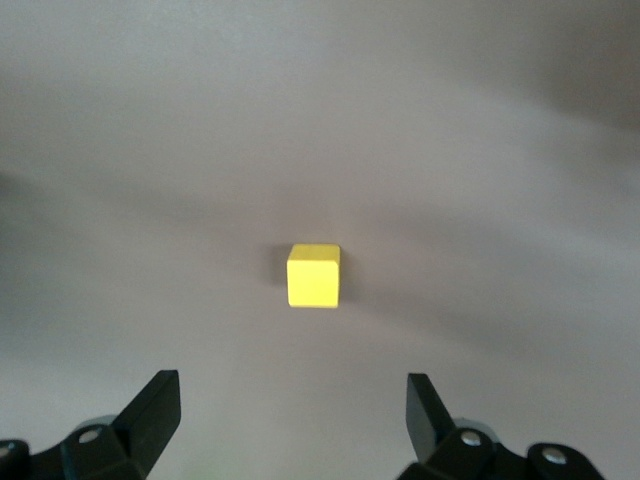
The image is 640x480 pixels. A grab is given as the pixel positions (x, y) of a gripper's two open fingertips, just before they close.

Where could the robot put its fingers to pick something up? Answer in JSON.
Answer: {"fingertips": [[281, 271], [349, 272]]}

